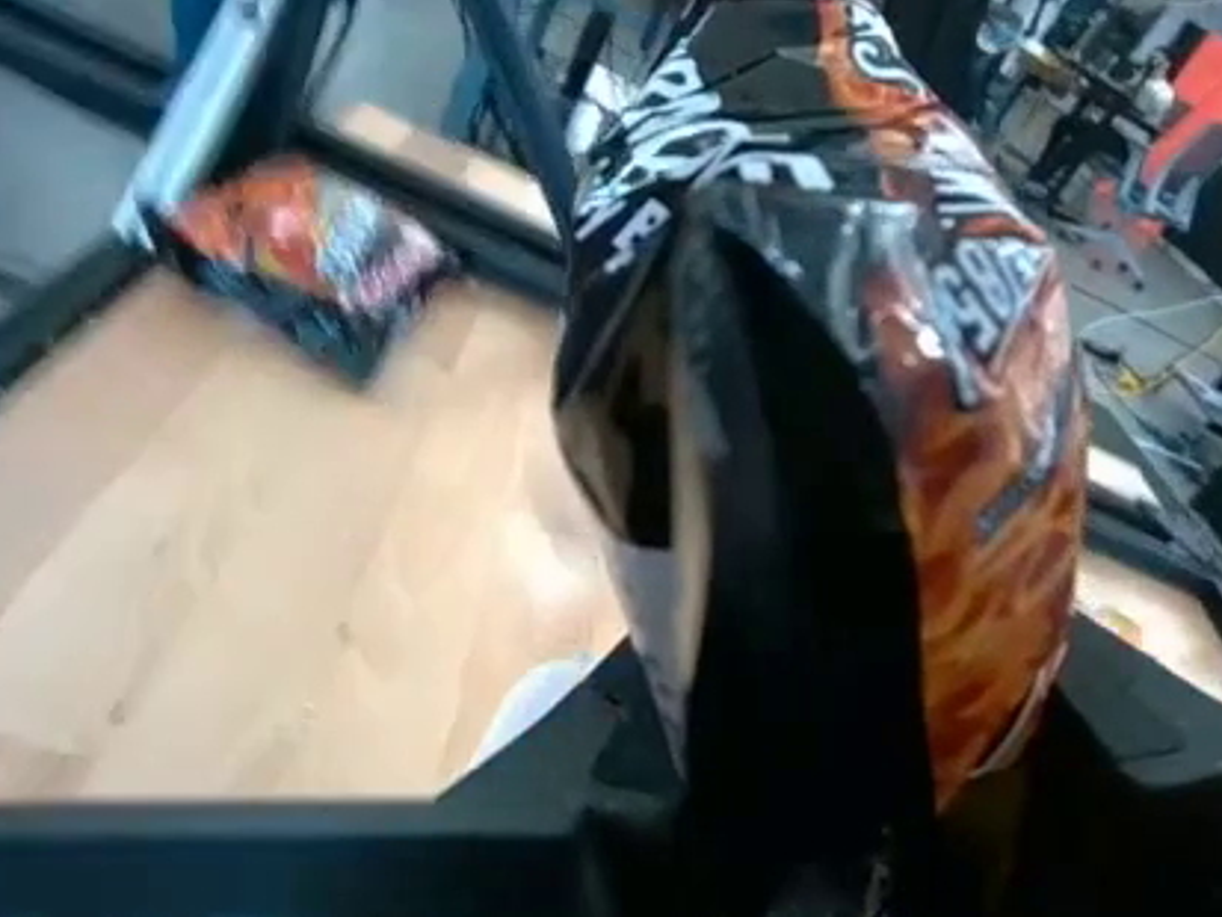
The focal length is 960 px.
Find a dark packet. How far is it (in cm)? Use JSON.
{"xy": [285, 238], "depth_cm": 45.5}
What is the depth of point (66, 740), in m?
0.27
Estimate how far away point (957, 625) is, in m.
0.06
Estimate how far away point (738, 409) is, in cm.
5.7
